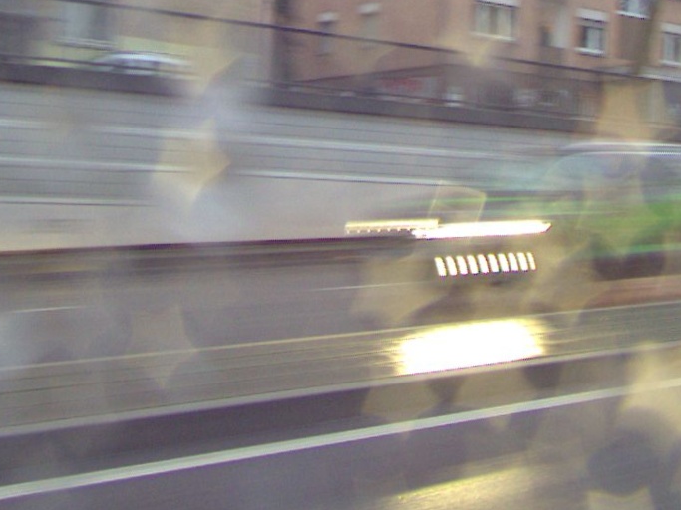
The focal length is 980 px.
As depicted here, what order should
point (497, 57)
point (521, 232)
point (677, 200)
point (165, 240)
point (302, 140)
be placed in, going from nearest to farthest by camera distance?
point (521, 232) → point (677, 200) → point (165, 240) → point (302, 140) → point (497, 57)

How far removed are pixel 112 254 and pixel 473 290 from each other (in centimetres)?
583

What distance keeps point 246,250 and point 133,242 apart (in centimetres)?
171

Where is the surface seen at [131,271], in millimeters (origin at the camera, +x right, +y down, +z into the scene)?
(-3064, 233, 14198)

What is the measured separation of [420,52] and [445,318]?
27.1 m

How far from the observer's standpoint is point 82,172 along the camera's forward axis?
539 inches

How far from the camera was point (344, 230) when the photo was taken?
16371mm

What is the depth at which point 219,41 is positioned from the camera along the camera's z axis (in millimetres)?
29881

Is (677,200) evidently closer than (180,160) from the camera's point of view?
Yes

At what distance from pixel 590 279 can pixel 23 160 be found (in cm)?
767

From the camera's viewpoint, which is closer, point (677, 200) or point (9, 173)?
point (677, 200)

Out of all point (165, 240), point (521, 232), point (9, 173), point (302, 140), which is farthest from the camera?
point (302, 140)

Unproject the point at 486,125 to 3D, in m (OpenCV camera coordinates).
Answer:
(2.60, -2.28, 17.90)

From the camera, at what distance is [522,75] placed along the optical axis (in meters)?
37.1

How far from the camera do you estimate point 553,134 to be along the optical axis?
61.7 feet

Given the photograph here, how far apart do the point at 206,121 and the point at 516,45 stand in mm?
24206

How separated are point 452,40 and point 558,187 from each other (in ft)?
85.7

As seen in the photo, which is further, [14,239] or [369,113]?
[369,113]

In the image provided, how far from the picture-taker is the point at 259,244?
14960 millimetres

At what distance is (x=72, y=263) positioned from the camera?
527 inches

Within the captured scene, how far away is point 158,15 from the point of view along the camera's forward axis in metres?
28.6

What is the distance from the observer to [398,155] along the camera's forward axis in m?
16.9

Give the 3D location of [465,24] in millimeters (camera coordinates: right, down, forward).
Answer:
(4449, -7989, 35210)
